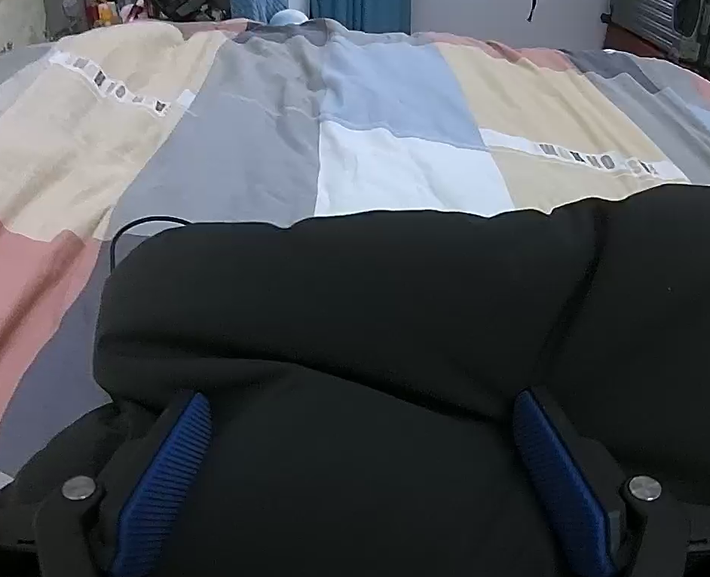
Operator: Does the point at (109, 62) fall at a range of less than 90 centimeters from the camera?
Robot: yes
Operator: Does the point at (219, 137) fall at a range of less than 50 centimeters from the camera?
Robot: yes
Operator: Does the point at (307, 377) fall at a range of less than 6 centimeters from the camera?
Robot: no
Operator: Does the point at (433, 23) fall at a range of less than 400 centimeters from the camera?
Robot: yes
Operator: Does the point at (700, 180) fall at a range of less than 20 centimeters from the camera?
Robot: no
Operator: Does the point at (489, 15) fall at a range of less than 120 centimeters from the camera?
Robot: no
